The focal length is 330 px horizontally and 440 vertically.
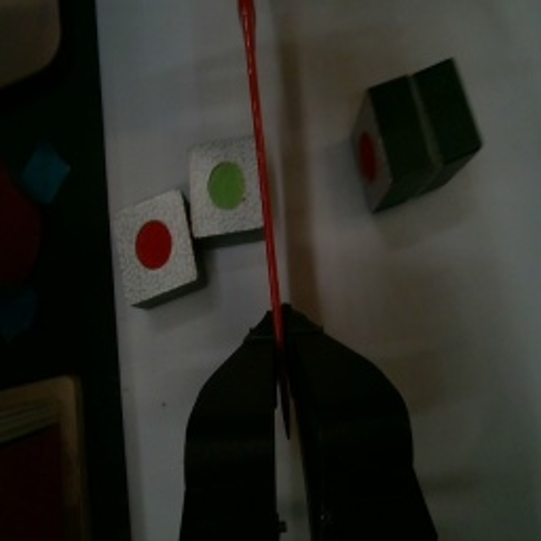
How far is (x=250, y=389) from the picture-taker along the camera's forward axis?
82mm

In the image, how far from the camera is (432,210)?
18.0 centimetres

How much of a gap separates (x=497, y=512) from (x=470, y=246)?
99 mm

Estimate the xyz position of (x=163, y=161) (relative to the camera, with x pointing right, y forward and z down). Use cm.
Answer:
(-6.4, 19.3, -4.9)

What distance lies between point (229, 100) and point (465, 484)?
20.0 cm

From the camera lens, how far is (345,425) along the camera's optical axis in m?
0.072

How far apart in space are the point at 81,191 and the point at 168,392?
0.337ft

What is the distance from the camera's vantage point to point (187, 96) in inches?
7.79

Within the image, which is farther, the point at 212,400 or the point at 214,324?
the point at 214,324

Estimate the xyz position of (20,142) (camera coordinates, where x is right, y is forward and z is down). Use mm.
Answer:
(-155, 198, -59)

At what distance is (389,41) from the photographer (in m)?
0.194

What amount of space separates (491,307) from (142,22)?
0.242 metres

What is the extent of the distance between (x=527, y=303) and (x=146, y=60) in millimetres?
242

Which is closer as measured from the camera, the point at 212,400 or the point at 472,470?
the point at 212,400

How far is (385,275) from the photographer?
175mm

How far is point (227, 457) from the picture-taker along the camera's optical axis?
7.0cm

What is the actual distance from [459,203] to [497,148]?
0.109ft

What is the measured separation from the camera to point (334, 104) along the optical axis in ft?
0.623

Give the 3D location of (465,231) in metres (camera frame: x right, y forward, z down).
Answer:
(0.106, 0.176, -0.016)

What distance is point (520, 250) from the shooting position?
173 mm
